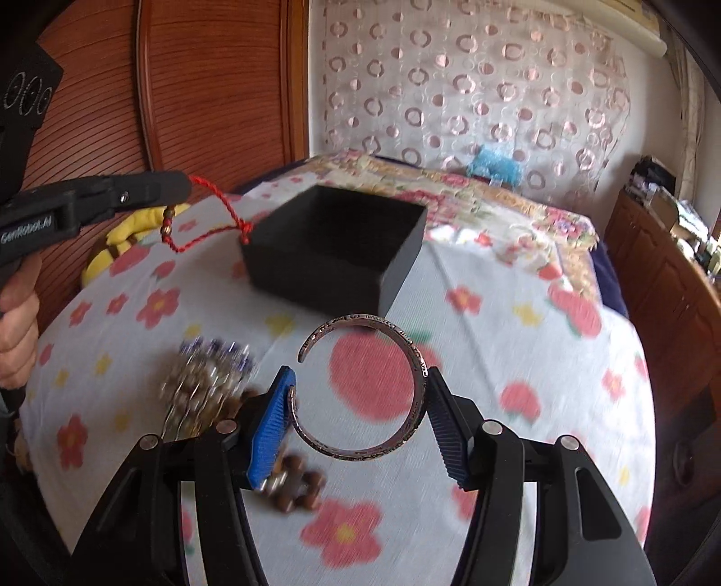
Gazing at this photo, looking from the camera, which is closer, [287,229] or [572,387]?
[572,387]

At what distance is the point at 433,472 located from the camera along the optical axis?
5.42 inches

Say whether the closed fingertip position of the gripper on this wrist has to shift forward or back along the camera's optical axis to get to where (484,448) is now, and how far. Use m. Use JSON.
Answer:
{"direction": "back", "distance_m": 0.063}

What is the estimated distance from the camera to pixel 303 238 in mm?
289

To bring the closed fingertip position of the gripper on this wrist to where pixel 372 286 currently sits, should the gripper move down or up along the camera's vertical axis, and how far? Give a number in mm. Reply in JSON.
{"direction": "up", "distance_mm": 48}

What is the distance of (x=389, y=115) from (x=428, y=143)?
1.179ft

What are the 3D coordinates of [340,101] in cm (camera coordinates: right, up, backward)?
(-14.7, 157.6, -173.6)

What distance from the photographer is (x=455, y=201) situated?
41.02 inches

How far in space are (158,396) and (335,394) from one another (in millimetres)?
138

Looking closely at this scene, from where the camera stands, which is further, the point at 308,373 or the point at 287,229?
the point at 287,229

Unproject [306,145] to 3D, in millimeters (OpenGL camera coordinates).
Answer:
(-446, 1340, -2052)

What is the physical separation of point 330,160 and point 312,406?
1323 millimetres

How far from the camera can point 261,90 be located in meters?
0.874

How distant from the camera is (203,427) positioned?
133 millimetres

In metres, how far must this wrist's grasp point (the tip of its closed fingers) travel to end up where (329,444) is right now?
0.056

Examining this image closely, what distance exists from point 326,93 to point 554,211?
6.063 ft

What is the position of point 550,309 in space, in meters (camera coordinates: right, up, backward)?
(0.192, -0.005, -0.232)

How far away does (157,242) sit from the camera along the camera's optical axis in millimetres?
316

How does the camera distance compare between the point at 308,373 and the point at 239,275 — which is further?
the point at 239,275

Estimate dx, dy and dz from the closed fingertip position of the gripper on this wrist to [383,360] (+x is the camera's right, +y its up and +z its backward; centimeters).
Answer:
(1.6, -0.4, -6.6)

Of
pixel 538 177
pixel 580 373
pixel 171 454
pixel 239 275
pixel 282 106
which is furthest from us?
pixel 538 177

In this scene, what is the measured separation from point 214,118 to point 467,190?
3.623 feet

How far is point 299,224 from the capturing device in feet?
0.908

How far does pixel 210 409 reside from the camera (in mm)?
141

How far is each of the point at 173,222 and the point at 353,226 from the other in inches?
11.82

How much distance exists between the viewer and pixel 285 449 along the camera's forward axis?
0.482ft

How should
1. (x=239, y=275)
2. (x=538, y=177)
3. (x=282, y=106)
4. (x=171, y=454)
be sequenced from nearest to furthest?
(x=171, y=454) < (x=239, y=275) < (x=282, y=106) < (x=538, y=177)
